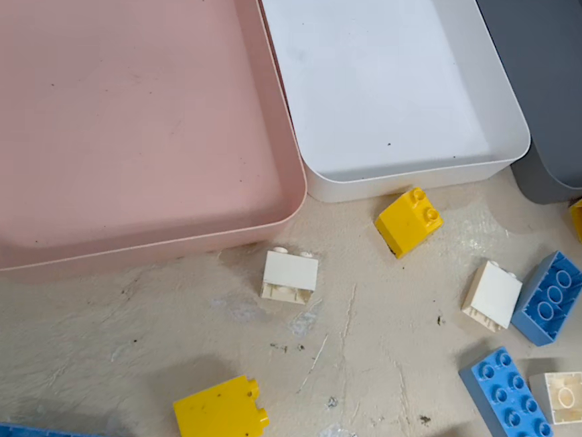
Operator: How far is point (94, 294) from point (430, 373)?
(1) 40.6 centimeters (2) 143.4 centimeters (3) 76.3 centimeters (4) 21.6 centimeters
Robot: 4
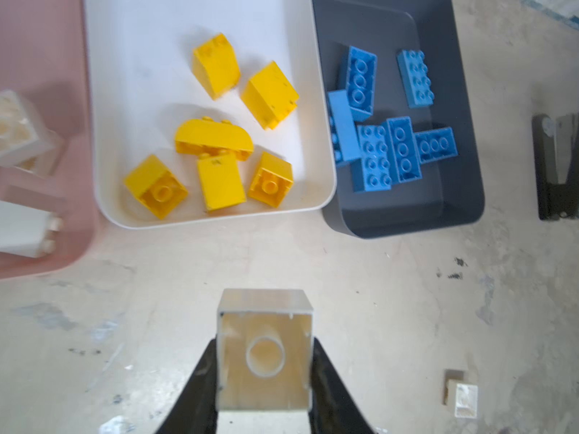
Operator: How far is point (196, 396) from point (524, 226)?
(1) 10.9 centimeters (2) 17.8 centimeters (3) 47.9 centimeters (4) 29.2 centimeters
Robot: 3
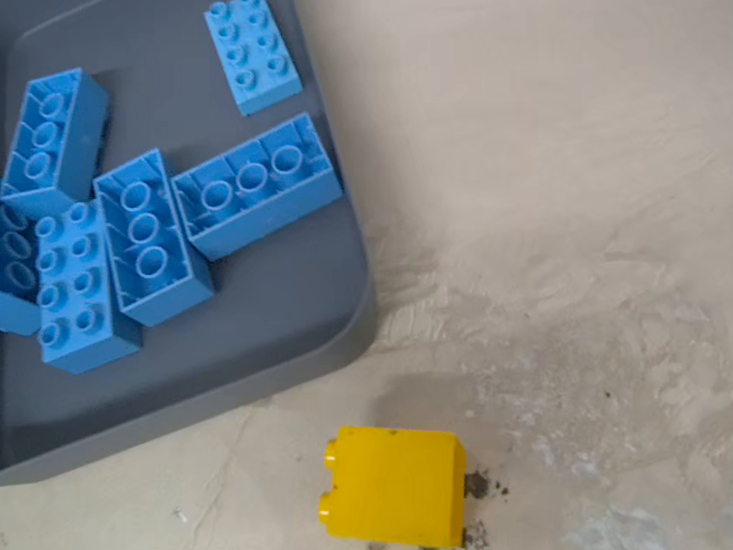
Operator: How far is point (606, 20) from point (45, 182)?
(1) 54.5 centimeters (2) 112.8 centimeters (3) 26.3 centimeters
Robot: 3
